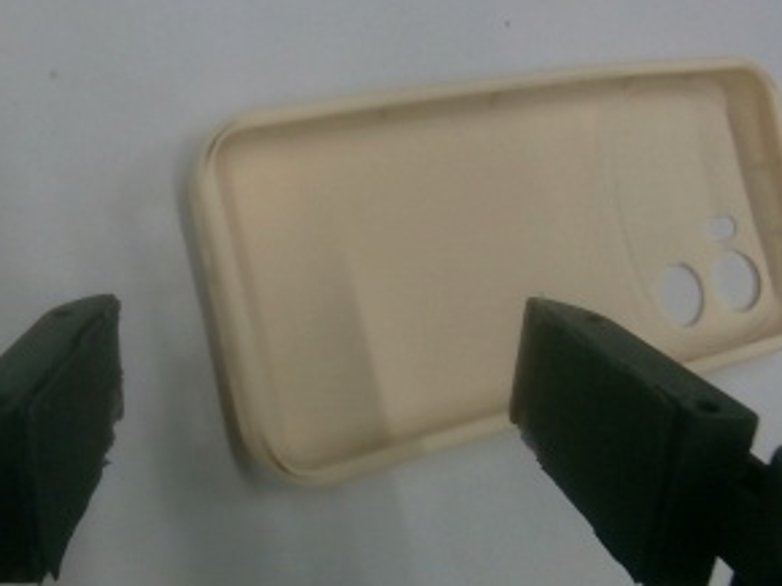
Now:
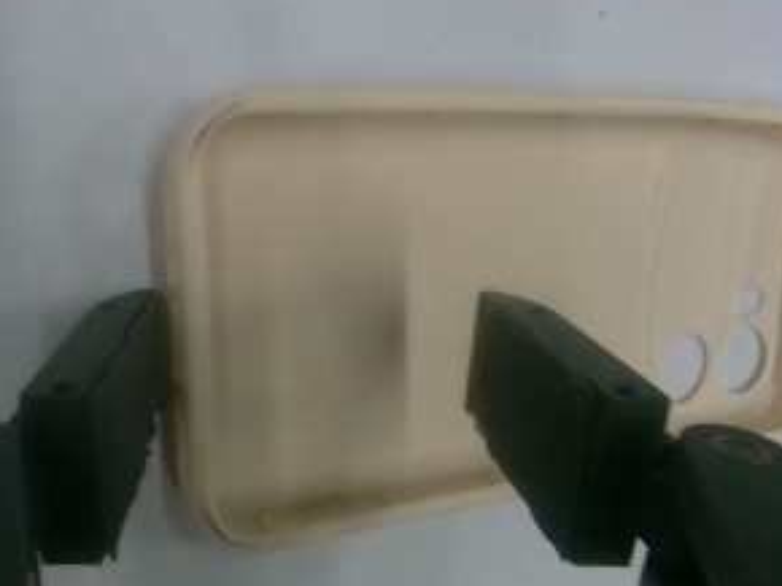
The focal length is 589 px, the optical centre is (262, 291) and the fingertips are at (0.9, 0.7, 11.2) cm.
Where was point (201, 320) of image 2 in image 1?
[238, 301]
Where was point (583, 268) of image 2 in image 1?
[554, 221]
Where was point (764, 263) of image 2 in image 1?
[724, 194]
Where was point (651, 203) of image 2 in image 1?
[596, 158]
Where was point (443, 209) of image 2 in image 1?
[416, 192]
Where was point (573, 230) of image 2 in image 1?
[533, 192]
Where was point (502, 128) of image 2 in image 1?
[448, 117]
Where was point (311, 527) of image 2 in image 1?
[367, 457]
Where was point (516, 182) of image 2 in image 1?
[471, 160]
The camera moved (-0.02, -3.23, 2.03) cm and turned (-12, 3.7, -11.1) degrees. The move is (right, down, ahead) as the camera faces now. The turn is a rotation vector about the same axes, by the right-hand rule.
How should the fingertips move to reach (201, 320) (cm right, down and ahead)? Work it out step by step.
Same point in image 1: (238, 301)
Lens distortion: small
With the camera's turn undone = (238, 301) rotated by (12, -3.7, 11.1) degrees = (210, 168)
Disparity in y = 168 - 320 = -152 px
Pixels from centre = 168 - 291 = -123 px
Depth = (focal length * move down - pixels from centre * move ahead) / disparity = (589 * (-3.23) - (-123) * 2.03) / (-152) = (-1902.47 - (-249.69)) / (-152) = -1652.78 / (-152) = 10.9 cm
Right of the camera = (x - centre x) * depth / focal length = (201 - 262) * 10.9 / 589 = -1.1 cm
Down from the camera = (y - centre y) * depth / focal length = (320 - 291) * 10.9 / 589 = 0.5 cm
From the fingertips = (right, down, depth) - fingertips = (-1.1, 0.5, 10.9) - (0.9, 0.7, 11.2) = (-2.0, -0.2, -0.3) cm
Between the fingers? maybe
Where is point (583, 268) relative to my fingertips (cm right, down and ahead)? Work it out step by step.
Same point in image 1: (554, 221)
Lens distortion: small
With the camera's turn undone = (554, 221) rotated by (12, -3.7, 11.1) degrees = (538, 152)
Disparity in y = 152 - 268 = -116 px
Pixels from centre = 152 - 291 = -139 px
Depth = (focal length * move down - pixels from centre * move ahead) / disparity = (589 * (-3.23) - (-139) * 2.03) / (-116) = (-1902.47 - (-282.17)) / (-116) = -1620.3 / (-116) = 14.0 cm
Right of the camera = (x - centre x) * depth / focal length = (583 - 262) * 14.0 / 589 = 7.6 cm
Down from the camera = (y - centre y) * depth / focal length = (268 - 291) * 14.0 / 589 = -0.5 cm
From the fingertips = (right, down, depth) - fingertips = (7.6, -0.5, 14.0) - (0.9, 0.7, 11.2) = (6.7, -1.2, 2.8) cm
Between the fingers? no
